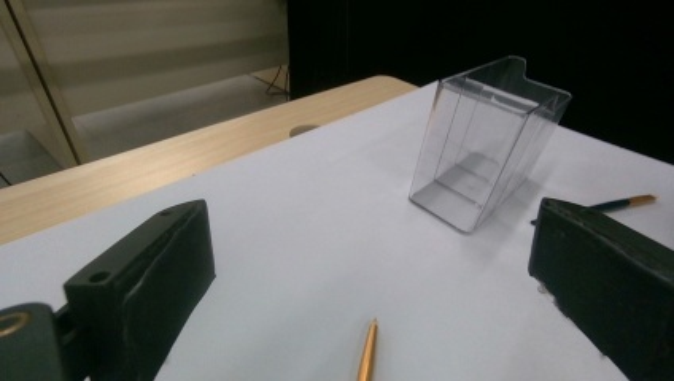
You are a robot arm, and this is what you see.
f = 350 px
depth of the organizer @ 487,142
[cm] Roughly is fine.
It's about 22 cm away.
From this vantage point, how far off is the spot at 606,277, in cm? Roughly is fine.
Close to 6 cm.
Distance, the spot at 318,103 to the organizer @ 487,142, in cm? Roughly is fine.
I get 29 cm.
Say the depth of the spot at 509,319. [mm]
It's roughly 205 mm from the lens.
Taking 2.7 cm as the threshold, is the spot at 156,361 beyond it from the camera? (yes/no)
yes
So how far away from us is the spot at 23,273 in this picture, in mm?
Somewhere near 198 mm.
